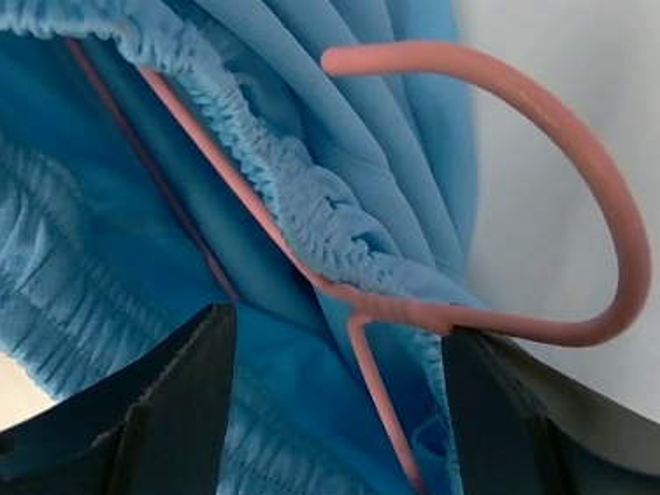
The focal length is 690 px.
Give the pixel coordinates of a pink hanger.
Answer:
(602, 188)

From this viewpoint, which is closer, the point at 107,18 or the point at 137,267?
the point at 107,18

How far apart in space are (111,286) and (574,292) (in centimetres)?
19.6

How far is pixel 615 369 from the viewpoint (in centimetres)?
29.3

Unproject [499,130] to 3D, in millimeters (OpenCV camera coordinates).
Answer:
(78, -54, 312)

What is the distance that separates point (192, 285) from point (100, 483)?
16.2 centimetres

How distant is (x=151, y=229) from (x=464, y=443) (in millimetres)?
130

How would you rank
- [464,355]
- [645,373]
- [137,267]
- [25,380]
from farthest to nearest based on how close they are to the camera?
[25,380] → [645,373] → [137,267] → [464,355]

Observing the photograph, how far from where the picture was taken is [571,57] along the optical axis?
304 millimetres

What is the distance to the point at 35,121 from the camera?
191mm

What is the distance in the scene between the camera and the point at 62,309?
0.194 metres

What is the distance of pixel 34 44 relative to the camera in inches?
7.39

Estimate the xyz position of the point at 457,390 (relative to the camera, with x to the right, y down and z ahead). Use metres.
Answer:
(0.025, 0.028, 0.133)

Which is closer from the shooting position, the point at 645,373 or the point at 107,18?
the point at 107,18

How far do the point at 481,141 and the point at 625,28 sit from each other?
0.259ft

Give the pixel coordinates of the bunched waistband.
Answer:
(302,199)

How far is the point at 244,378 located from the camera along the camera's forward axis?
8.70 inches

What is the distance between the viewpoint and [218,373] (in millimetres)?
130

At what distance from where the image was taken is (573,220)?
0.301 m
